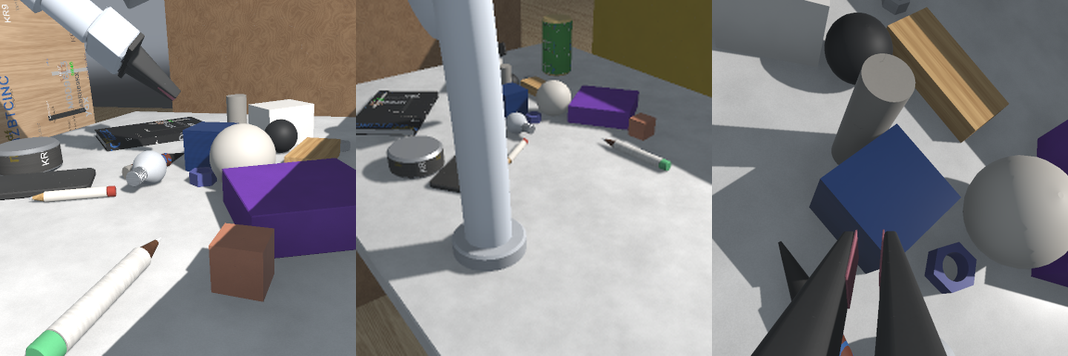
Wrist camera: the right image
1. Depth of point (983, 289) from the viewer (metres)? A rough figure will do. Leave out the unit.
0.22
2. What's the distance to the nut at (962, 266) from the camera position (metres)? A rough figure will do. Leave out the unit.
0.21
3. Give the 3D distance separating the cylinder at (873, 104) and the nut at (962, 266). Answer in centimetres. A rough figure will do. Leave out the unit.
12
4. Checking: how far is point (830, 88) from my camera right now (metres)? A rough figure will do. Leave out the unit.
0.23
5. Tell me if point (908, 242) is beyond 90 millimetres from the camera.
Yes
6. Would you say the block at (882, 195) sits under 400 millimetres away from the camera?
Yes
